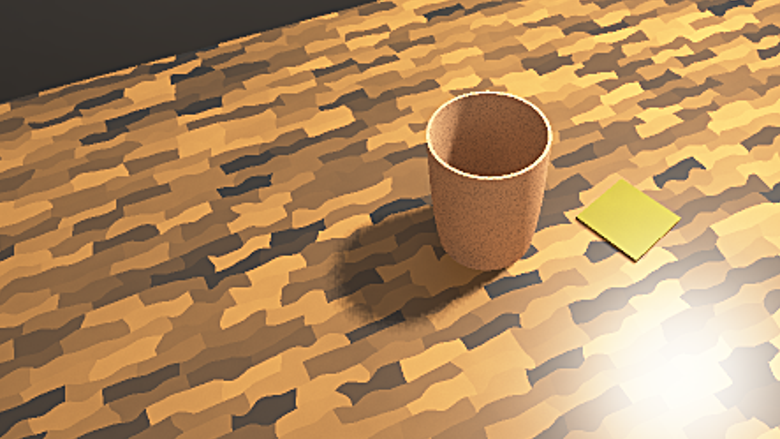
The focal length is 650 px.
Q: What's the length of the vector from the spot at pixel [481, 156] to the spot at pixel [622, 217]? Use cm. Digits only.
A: 10.2
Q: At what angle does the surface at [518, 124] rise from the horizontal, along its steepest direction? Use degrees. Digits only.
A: 90
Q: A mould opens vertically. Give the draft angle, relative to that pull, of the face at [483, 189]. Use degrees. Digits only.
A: 0
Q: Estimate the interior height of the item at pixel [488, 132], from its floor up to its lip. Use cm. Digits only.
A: 8.5
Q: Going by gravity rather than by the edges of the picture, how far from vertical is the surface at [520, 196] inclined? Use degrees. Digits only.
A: 1
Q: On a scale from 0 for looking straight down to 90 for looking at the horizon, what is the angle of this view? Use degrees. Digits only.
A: 39
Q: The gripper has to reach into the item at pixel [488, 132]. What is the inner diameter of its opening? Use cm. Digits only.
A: 6.6
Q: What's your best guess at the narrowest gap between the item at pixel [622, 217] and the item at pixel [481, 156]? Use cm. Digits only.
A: 3.0
